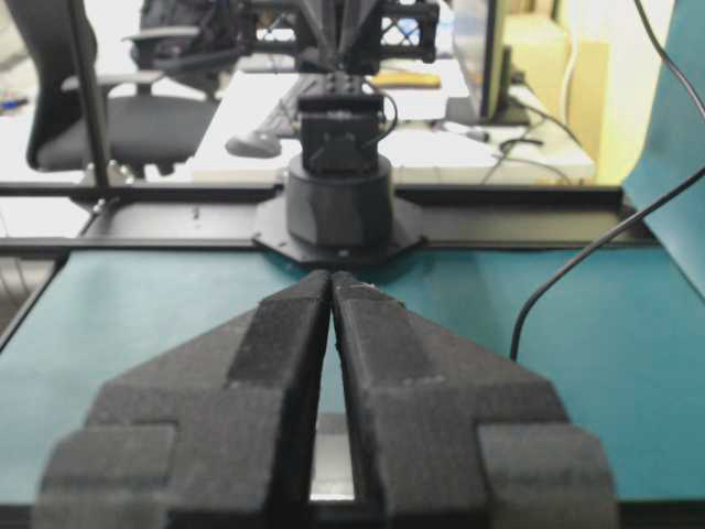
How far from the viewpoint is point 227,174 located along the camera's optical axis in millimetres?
1015

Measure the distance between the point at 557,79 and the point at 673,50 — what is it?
165.2cm

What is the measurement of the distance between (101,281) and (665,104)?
1.793 ft

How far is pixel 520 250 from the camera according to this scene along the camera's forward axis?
2.301ft

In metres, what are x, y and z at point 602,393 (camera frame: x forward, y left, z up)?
(0.521, -0.186, -0.089)

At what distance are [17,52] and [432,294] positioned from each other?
361.9cm

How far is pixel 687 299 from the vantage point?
25.23 inches

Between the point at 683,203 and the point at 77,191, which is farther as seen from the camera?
the point at 77,191

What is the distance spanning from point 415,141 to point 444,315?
571 mm

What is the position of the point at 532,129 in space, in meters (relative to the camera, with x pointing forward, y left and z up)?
(1.175, -0.304, 0.235)

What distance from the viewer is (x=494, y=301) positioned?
2.024ft

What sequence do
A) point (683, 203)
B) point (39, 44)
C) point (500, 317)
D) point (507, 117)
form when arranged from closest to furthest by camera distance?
point (500, 317) < point (683, 203) < point (507, 117) < point (39, 44)

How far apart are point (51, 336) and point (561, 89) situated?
6.389 ft

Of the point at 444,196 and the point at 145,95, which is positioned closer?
the point at 444,196

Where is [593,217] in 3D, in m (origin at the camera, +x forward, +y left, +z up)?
(0.771, -0.265, 0.059)

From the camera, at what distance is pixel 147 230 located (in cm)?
73.4

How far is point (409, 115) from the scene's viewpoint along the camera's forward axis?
4.046 ft

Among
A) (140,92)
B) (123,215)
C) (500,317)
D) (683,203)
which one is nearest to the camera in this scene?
(500,317)

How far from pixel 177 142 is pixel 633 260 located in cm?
129.0

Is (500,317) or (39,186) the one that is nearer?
(500,317)

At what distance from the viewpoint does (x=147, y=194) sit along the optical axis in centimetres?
79.5

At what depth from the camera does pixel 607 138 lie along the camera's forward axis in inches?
82.16

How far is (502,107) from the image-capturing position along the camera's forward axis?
1264 millimetres
